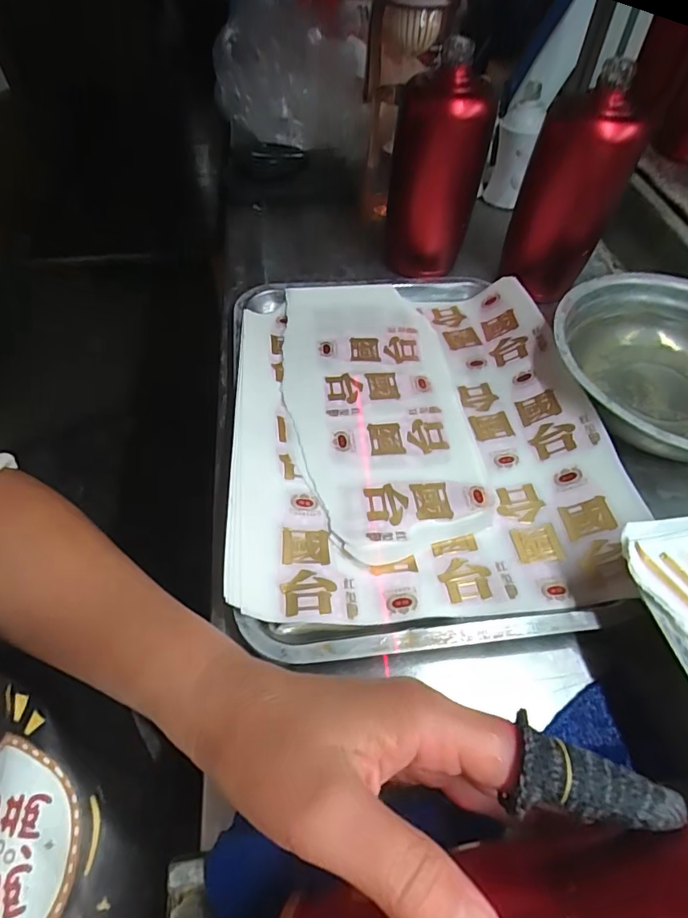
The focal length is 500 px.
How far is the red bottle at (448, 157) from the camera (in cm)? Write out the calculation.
Opposite edges: (458, 35), (418, 278)
Physical span ≈ 23.0 cm
Apparent span = √((458 - 418)² + (278 - 35)²) = 246 px
Depth = focal length · physical span / apparent span = 500 · 23.0 / 246 = 46.7 cm
